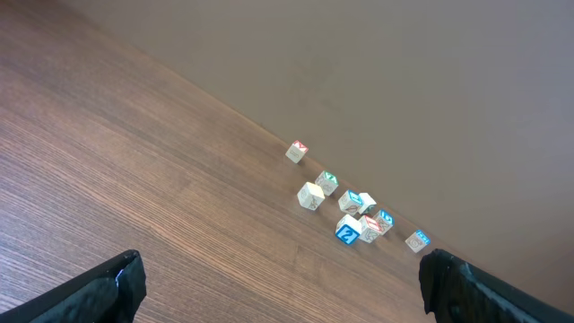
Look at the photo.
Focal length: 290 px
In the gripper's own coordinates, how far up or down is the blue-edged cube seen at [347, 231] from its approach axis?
0.224 m down

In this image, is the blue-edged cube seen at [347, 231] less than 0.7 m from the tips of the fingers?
yes

